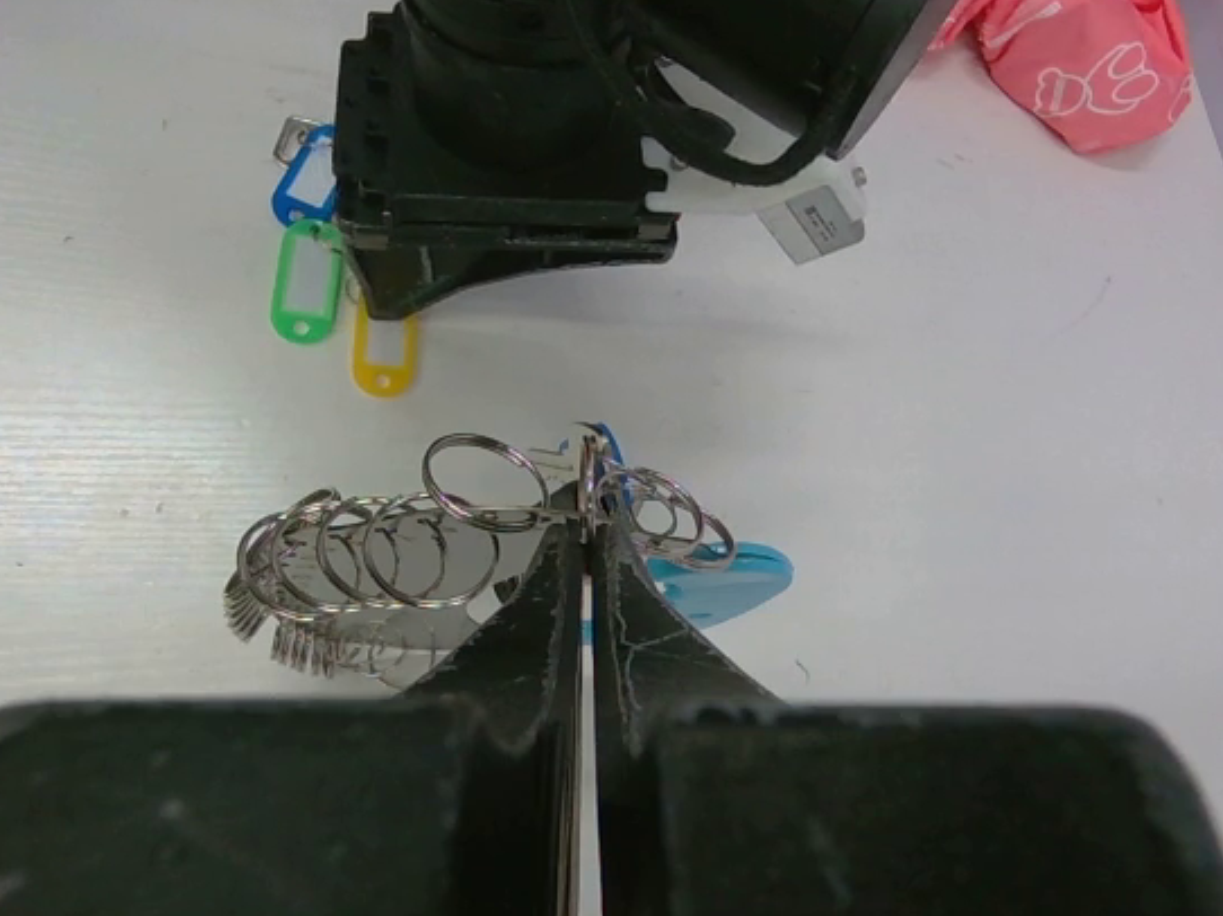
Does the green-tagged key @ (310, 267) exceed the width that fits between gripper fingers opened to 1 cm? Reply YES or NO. YES
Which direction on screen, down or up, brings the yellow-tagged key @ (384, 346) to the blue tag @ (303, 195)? Up
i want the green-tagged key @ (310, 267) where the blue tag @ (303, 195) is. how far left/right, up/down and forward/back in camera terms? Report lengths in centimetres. Left 0.5 cm / up 2.9 cm / forward 0.7 cm
